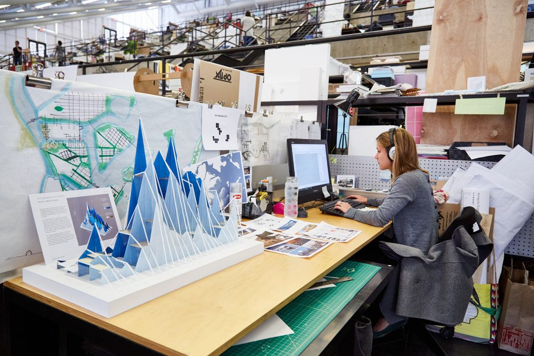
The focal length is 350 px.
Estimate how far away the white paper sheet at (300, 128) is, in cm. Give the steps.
Edge pixels: (289, 128), (308, 128)
Real size ≈ 12.2 cm
Apparent size = 308 − 289 = 19 px
Distance from the camera = focal length × real size ÷ apparent size = 350 × 12.2 ÷ 19 = 224.7 cm
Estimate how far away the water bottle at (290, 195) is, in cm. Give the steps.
Edge pixels: (292, 176), (290, 217)
Real size ≈ 19.5 cm
Apparent size = √((292 − 290)² + (217 − 176)²) = 41 px
Distance from the camera = focal length × real size ÷ apparent size = 350 × 19.5 ÷ 41 = 166.5 cm
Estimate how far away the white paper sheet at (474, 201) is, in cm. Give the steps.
Edge pixels: (461, 201), (489, 201)
Real size ≈ 15.8 cm
Apparent size = 489 − 461 = 28 px
Distance from the camera = focal length × real size ÷ apparent size = 350 × 15.8 ÷ 28 = 197.5 cm
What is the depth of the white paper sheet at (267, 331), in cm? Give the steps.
Edge pixels: (234, 344), (294, 332)
Real size ≈ 14.5 cm
Apparent size = √((294 − 234)² + (344 − 332)²) = 61 px
Distance from the camera = focal length × real size ÷ apparent size = 350 × 14.5 ÷ 61 = 83.2 cm
